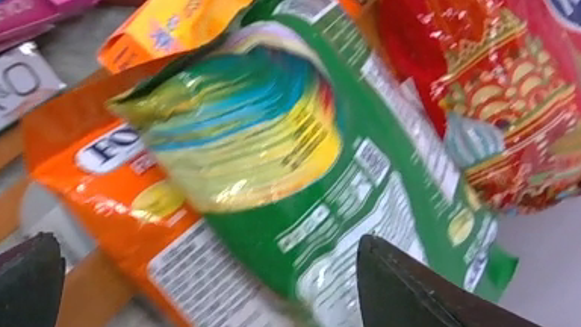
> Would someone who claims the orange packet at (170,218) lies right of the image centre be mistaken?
Yes
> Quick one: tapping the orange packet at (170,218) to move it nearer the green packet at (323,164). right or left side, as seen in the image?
Left
